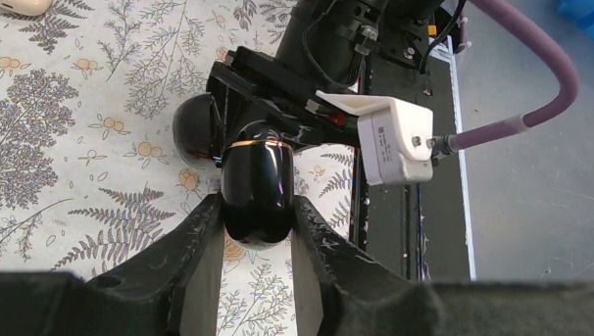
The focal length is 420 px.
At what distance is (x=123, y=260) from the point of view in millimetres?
303

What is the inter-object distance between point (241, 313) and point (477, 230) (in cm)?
27.6

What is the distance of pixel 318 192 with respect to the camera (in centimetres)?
40.0

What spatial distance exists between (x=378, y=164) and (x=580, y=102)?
23.04 inches

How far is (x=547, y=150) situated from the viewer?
0.579 meters

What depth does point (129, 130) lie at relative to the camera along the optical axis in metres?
0.343

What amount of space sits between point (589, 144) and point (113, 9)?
65.1cm

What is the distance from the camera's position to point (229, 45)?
0.424 meters

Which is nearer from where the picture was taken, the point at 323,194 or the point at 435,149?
the point at 435,149

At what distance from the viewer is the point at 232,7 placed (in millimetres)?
447

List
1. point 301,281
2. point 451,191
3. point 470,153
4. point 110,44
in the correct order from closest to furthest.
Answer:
point 301,281, point 110,44, point 451,191, point 470,153

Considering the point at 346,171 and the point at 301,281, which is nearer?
the point at 301,281

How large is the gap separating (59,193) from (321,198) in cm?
22.3

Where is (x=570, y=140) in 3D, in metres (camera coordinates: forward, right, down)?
(0.612, 0.379, -0.039)

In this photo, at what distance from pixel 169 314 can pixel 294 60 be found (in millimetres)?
233

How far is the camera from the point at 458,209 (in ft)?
1.522

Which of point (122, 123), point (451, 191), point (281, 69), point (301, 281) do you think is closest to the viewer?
point (301, 281)

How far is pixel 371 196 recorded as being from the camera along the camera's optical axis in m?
0.424

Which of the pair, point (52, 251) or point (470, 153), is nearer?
point (52, 251)

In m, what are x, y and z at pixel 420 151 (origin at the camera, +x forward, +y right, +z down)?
(0.235, 0.066, -0.009)

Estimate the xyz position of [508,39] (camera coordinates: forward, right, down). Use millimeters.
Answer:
(654, 318, -195)

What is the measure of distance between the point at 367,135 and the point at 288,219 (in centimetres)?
12.7

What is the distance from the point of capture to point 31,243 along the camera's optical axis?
0.280 meters
